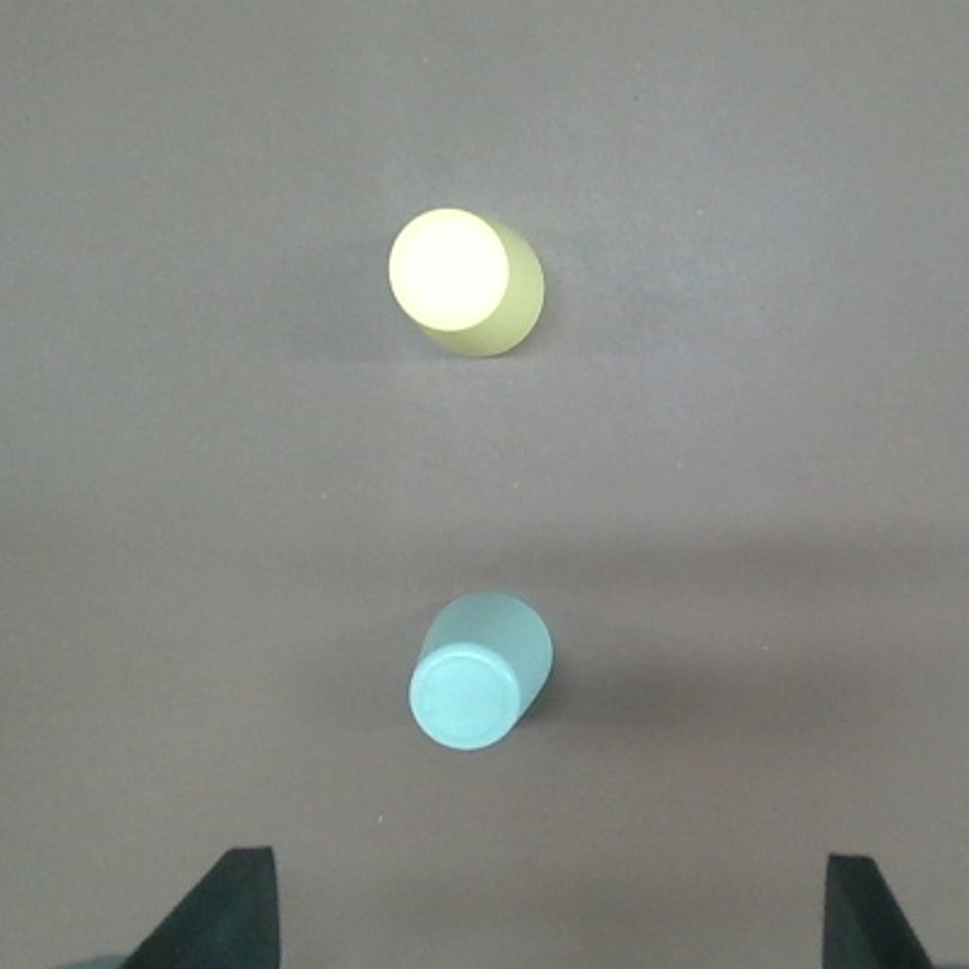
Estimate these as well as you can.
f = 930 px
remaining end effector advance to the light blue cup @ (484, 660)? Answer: 29.5 cm.
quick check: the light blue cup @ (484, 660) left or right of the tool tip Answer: Left.
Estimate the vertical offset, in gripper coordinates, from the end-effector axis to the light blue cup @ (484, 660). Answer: Down: 3.5 cm.
